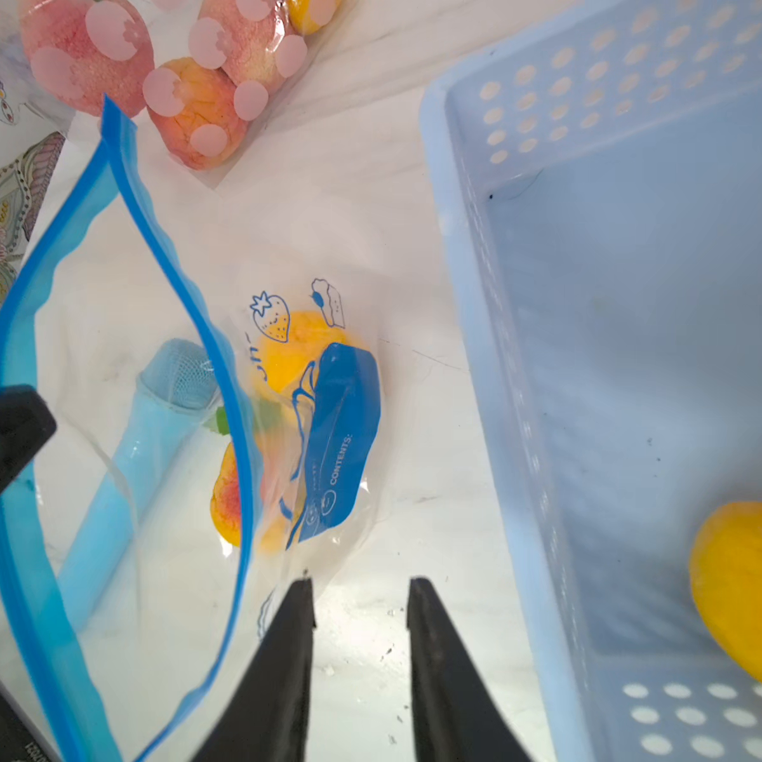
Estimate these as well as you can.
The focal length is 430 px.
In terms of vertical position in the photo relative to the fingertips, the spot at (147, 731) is further down.
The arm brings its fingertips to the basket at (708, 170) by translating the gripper 16.4cm right, 7.5cm up and 15.7cm forward.
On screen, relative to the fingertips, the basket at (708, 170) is higher.
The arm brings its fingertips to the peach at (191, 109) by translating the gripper 10.9cm left, 10.2cm up and 24.9cm forward.
